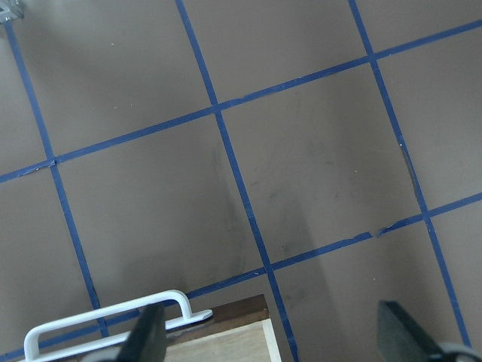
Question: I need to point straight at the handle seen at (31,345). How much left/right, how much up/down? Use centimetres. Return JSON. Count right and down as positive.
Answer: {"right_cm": -22, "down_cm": 12}

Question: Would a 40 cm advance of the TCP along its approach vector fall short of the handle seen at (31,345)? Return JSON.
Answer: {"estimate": false}

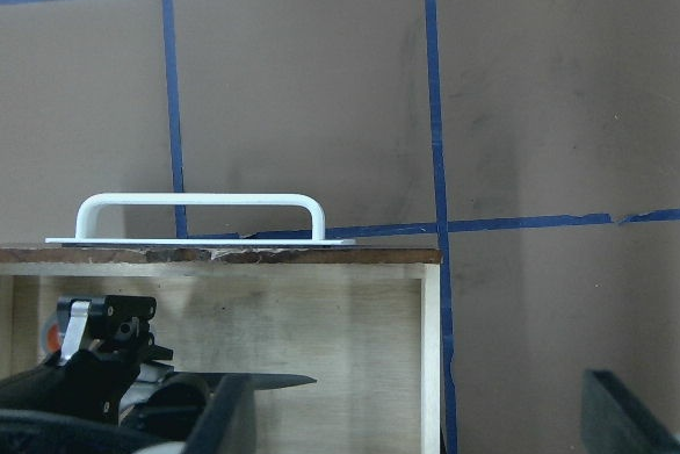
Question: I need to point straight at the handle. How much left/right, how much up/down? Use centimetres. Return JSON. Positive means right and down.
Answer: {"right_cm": -21, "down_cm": -2}

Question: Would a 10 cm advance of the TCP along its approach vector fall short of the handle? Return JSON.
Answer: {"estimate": true}

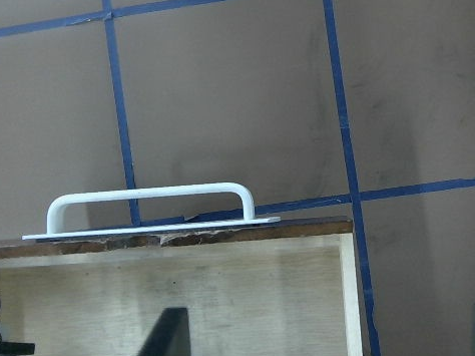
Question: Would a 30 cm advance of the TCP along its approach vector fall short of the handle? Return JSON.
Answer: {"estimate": false}

